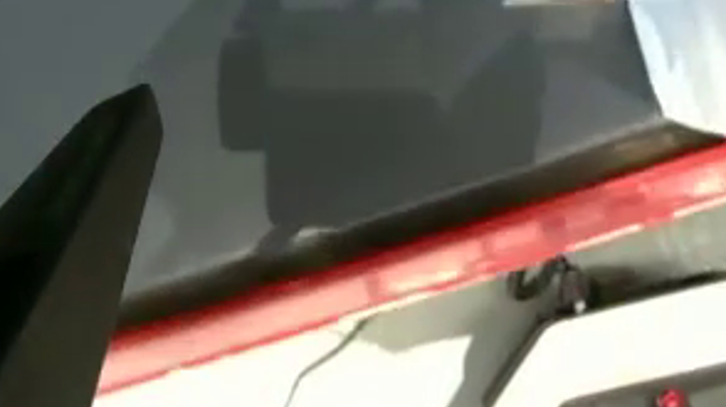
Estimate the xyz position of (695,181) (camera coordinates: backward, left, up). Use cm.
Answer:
(-21.2, -8.8, 0.6)

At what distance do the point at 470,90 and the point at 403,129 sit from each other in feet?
0.066

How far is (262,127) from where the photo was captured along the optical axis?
0.218 metres

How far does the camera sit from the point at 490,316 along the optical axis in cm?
115.8

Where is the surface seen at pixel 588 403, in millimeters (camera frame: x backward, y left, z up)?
(-928, -257, -226)

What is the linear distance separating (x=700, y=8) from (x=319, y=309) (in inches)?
4.81

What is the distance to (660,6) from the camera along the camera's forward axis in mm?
178

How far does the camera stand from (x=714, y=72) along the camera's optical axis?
160 millimetres

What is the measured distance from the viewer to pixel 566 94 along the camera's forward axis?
0.679 ft

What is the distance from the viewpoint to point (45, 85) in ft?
0.729

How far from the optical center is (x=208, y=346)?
22.5cm

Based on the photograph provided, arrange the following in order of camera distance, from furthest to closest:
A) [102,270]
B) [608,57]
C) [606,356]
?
[606,356] → [608,57] → [102,270]

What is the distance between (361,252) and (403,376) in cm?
98.9

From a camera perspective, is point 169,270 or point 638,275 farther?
point 638,275

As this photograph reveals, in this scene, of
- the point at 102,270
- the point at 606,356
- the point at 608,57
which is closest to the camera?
the point at 102,270

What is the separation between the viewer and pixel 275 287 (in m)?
0.225

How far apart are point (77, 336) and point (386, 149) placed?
4.86 inches

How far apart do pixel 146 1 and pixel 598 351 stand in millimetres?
798

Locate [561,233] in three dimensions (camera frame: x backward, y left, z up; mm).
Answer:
(-219, -54, -8)

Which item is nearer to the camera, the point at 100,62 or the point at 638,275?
the point at 100,62

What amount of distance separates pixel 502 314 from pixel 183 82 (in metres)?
0.986

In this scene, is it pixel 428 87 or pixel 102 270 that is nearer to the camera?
pixel 102 270

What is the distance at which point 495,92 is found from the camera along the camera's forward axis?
0.209 meters
